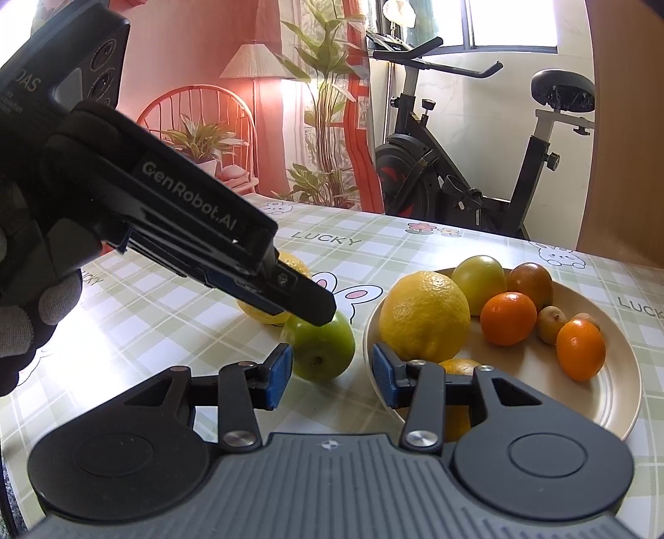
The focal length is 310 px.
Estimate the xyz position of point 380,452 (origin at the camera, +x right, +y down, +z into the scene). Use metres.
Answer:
(0.010, 0.034, 0.053)

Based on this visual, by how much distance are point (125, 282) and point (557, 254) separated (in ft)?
1.74

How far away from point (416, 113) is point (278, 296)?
119.1cm

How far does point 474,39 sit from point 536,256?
135.7cm

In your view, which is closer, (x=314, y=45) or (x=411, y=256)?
(x=411, y=256)

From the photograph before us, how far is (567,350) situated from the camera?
0.14 metres

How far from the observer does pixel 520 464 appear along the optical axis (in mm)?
42

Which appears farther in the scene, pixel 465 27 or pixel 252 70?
pixel 465 27

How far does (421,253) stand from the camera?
1.102ft

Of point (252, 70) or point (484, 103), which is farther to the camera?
point (484, 103)

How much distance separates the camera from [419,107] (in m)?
1.06

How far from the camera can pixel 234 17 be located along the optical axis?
677mm

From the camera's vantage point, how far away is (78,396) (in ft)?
0.52

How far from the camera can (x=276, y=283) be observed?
0.13 m

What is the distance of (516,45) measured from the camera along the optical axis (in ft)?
2.86

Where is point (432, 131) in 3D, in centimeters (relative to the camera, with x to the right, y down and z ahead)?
(48.2, -66.9, 128.0)

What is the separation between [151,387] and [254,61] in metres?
1.01

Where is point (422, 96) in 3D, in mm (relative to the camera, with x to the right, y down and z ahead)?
(438, -836, 1235)

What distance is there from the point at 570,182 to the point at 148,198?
1308 mm

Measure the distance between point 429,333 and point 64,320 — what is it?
13.80 inches

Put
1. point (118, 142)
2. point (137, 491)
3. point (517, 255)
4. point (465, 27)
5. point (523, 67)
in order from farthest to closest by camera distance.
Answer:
point (465, 27) > point (523, 67) > point (517, 255) > point (118, 142) > point (137, 491)

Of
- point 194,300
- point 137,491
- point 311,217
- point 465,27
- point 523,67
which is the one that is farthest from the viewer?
point 465,27

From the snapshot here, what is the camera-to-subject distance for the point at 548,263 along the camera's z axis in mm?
298
